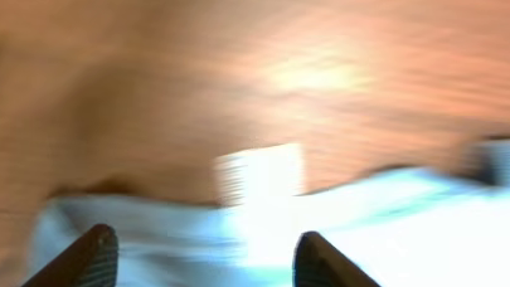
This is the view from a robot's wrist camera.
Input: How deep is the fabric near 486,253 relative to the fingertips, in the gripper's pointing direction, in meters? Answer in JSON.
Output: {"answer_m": 0.063}
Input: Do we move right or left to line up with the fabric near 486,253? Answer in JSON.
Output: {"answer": "right"}
